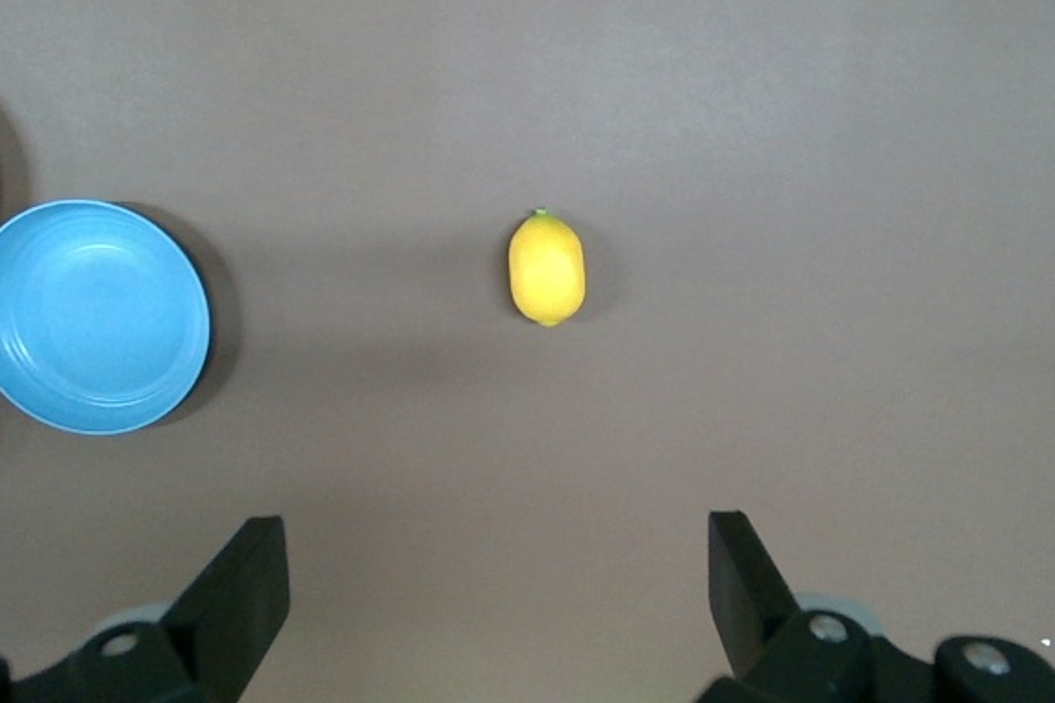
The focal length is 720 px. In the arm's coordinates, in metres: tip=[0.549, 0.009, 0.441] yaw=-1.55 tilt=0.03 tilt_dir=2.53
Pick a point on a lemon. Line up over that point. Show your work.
Lemon: pixel (548, 282)
Spot straight below the gripper: (535, 271)
Error right in the image ~ 0.010 m
Error up in the image ~ -0.008 m
Image right, in the arm's axes = (cos(yaw), sin(yaw)) = (cos(-1.55), sin(-1.55)) = (0.021, -1.000)
Image up, in the arm's axes = (-sin(yaw), cos(yaw)) = (1.000, 0.021)
Move = error right * image right + error up * image up = 0.010 * (0.021, -1.000) + (-0.008) * (1.000, 0.021) = (-0.008, -0.010) m
New position = tip + move = (0.549, 0.009) + (-0.008, -0.010) = (0.541, -0.001) m
Length of the move = sqrt((-0.008)**2 + (-0.010)**2) = 0.013 m
Lined up before the move (within 0.02 m)? 0.013 < 0.02, so yes
